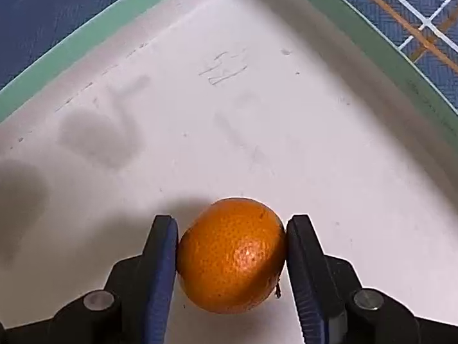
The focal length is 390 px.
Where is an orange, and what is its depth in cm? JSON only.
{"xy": [230, 260], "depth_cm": 10.4}
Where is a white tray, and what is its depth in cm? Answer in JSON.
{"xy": [230, 76], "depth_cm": 17.2}
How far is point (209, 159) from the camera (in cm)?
16.0
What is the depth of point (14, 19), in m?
0.208
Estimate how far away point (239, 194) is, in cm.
15.2
